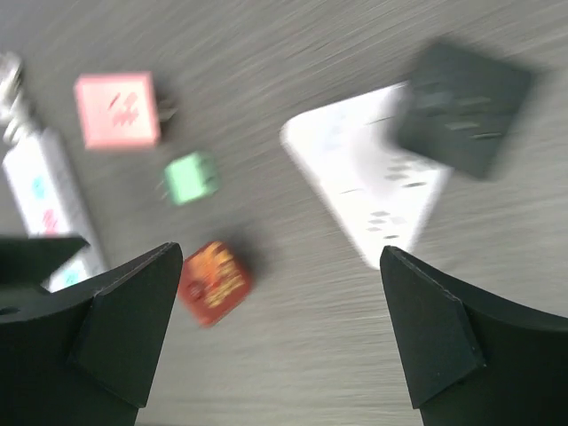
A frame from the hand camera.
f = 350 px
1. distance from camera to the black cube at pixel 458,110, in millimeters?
Around 169 mm.
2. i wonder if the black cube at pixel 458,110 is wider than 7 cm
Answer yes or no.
No.
